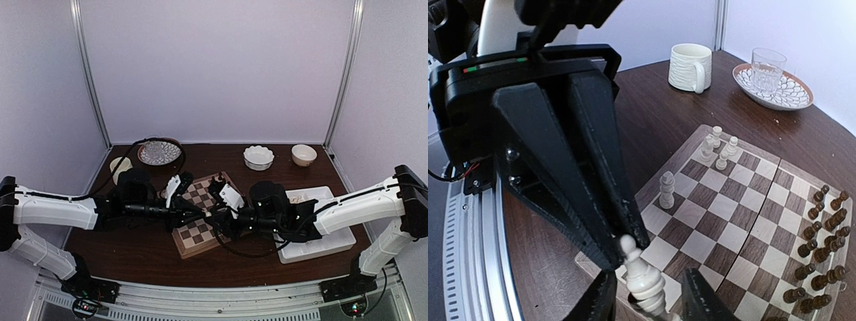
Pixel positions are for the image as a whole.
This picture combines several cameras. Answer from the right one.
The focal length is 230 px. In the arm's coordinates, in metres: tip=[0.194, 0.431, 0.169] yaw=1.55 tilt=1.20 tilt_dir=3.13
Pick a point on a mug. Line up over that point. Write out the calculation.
Mug: pixel (690, 67)
Spot straight below the gripper: (648, 280)
Gap right in the image: about 0.091 m
Gap up in the image: about 0.419 m
Image right, in the arm's axes = (cos(yaw), sin(yaw)) = (cos(1.55), sin(1.55)) = (0.021, 1.000)
Image up, in the arm's axes = (-sin(yaw), cos(yaw)) = (-1.000, 0.021)
Move = gap right * image right + gap up * image up = 0.091 * (0.021, 1.000) + 0.419 * (-1.000, 0.021) = (-0.417, 0.100) m
New position = tip + move = (0.194, 0.431) + (-0.417, 0.100) = (-0.223, 0.531) m
Distance to move = sqrt((-0.417)^2 + 0.100^2) = 0.429 m
Lined up before moving (within 0.02 m)? 0.429 >= 0.02, so no
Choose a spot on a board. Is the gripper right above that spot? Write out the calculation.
Board: pixel (729, 221)
Spot straight below the gripper: (648, 280)
Gap right in the image: about 0.089 m
Gap up in the image: about 0.095 m
Image right, in the arm's axes = (cos(yaw), sin(yaw)) = (cos(1.55), sin(1.55)) = (0.021, 1.000)
Image up, in the arm's axes = (-sin(yaw), cos(yaw)) = (-1.000, 0.021)
Move = gap right * image right + gap up * image up = 0.089 * (0.021, 1.000) + 0.095 * (-1.000, 0.021) = (-0.093, 0.091) m
New position = tip + move = (0.194, 0.431) + (-0.093, 0.091) = (0.101, 0.522) m
Distance to move = sqrt((-0.093)^2 + 0.091^2) = 0.130 m
Lined up (within 0.02 m)? 0.130 >= 0.02, so no
